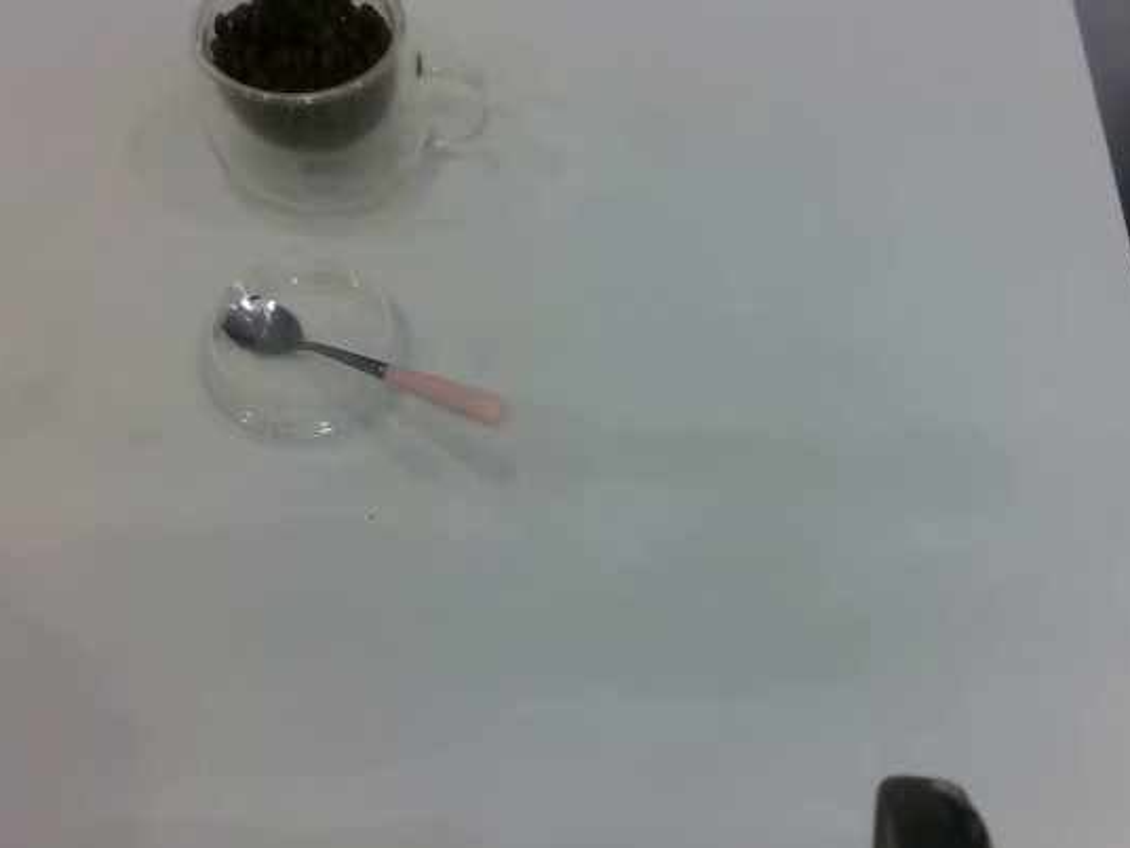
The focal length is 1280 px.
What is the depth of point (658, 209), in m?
0.601
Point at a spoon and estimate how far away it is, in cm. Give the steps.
Pixel: (262, 325)
Edges: (224, 314), (502, 400)
Span in the image = √((502 − 224)² + (400 − 314)²) = 291 px
Real span ≈ 12.6 cm
Distance from the camera = focal length × real span / span in the image = 1280 × 12.6 / 291 = 55.4 cm
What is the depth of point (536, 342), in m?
0.561
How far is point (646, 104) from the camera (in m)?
0.632
